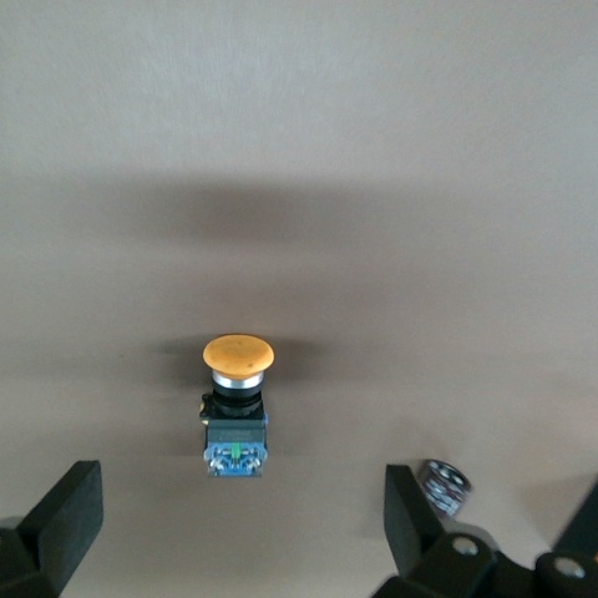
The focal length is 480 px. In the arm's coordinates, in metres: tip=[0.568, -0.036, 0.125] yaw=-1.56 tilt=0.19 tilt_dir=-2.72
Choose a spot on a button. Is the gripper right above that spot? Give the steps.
Button: at (234, 401)
Where the gripper would land: (243, 361)
Offset right in the image ≈ -0.005 m
Offset up in the image ≈ -0.025 m
Image right, in the arm's axes = (cos(yaw), sin(yaw)) = (cos(-1.56), sin(-1.56)) = (0.011, -1.000)
Image up, in the arm's axes = (-sin(yaw), cos(yaw)) = (1.000, 0.011)
Move = offset right × image right + offset up × image up = -0.005 × (0.011, -1.000) + (-0.025) × (1.000, 0.011) = (-0.025, 0.005) m
Target = tip + move = (0.568, -0.036) + (-0.025, 0.005) = (0.543, -0.031) m
Distance to move = √((-0.025)² + 0.005²) = 0.025 m
Lined up (within 0.02 m)? 0.025 ≥ 0.02, so no
